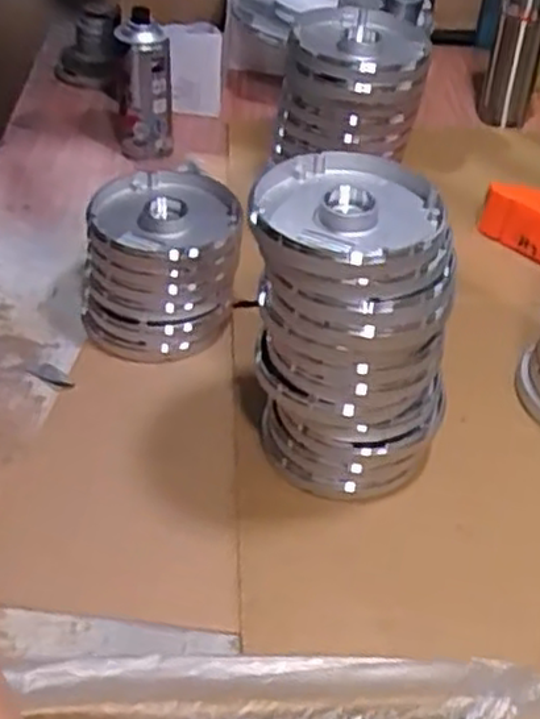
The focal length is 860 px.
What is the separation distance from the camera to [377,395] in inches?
24.33

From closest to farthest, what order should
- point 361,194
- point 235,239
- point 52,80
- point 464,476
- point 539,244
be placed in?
point 361,194 → point 464,476 → point 235,239 → point 539,244 → point 52,80

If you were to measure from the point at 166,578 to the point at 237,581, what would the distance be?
1.98 inches

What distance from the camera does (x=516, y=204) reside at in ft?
2.962

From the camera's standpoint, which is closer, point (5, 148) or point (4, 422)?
point (4, 422)

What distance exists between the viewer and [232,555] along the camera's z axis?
0.637 metres

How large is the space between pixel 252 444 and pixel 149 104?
1.501 ft

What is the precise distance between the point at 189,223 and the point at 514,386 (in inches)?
12.94

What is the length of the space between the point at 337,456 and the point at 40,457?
23.9cm

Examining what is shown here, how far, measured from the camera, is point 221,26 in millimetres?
1088

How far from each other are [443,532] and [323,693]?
1.056ft

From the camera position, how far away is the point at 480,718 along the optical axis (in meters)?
0.341

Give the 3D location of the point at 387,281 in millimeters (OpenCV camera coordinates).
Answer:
(77, -51, 551)

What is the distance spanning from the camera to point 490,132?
3.629 feet

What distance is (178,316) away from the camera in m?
0.787

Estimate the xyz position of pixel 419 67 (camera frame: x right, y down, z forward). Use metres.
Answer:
(0.139, -0.272, 0.782)

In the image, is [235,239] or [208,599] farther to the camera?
[235,239]

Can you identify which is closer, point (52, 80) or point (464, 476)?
point (464, 476)

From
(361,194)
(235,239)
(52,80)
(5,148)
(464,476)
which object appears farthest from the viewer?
(52,80)

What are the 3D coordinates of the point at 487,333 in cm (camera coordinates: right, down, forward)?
(22.7, -2.7, 87.8)

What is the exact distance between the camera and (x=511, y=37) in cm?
111.0

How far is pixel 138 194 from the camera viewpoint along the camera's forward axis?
0.804 m

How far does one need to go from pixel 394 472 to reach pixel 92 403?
0.268 metres
